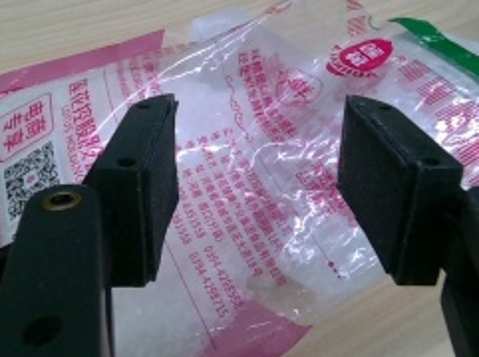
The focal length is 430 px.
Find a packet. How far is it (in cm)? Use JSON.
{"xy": [269, 256], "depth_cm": 13.7}
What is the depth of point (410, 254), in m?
0.08
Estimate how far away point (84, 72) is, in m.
0.18
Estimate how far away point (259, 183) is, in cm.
15.0
